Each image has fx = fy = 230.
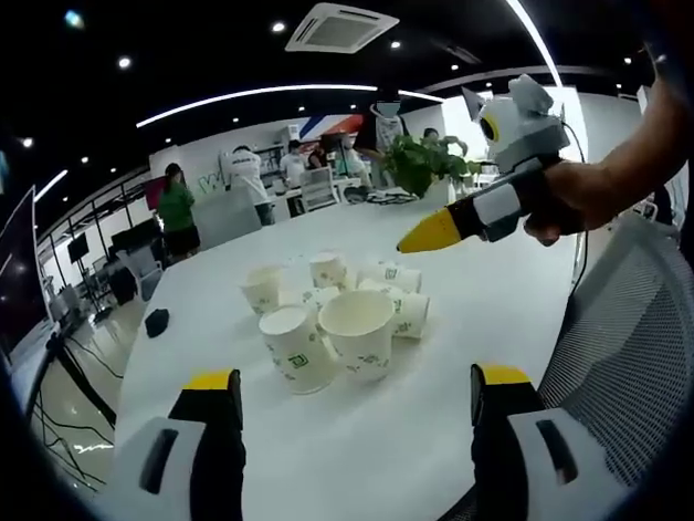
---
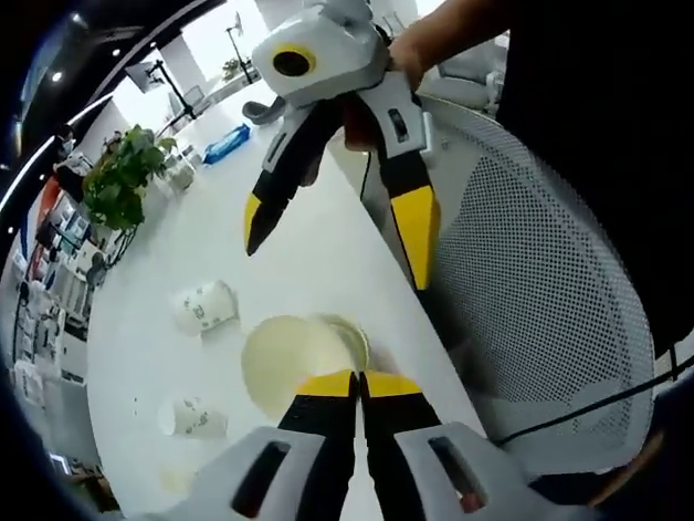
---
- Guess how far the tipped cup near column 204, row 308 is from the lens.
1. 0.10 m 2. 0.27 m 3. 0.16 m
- 2.
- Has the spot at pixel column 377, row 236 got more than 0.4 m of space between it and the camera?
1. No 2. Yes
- 1.
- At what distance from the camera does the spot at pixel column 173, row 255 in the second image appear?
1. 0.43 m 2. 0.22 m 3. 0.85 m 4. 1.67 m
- 1.
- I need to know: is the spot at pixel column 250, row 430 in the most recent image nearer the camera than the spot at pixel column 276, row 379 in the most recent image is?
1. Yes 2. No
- 2.
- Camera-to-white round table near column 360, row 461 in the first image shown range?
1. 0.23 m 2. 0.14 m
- 2.
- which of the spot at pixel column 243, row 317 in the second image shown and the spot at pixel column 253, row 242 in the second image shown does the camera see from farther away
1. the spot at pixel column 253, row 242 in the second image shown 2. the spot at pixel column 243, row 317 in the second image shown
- 2.
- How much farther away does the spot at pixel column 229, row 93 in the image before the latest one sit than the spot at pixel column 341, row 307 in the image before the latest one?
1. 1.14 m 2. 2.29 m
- 2.
